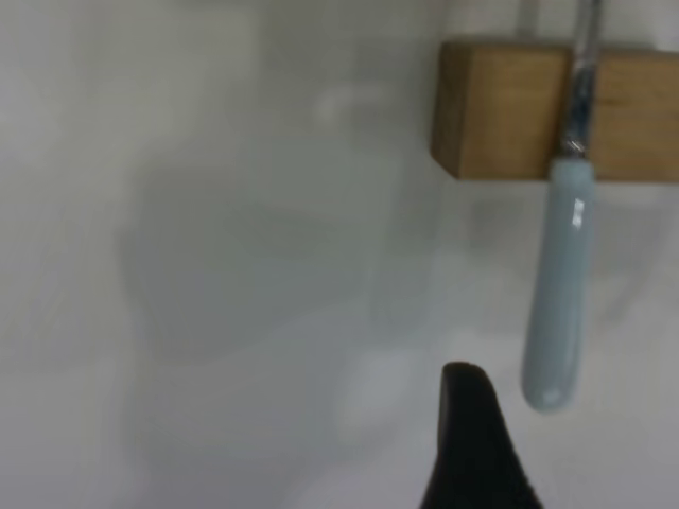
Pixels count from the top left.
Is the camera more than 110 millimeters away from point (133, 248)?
yep
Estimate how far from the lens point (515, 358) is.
208 millimeters
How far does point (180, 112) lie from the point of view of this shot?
175 millimeters
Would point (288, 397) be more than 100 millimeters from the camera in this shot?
yep
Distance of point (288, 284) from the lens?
193 millimeters
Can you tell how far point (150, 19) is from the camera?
167 millimeters
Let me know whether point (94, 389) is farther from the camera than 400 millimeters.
nope
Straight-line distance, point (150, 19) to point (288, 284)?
80 millimeters
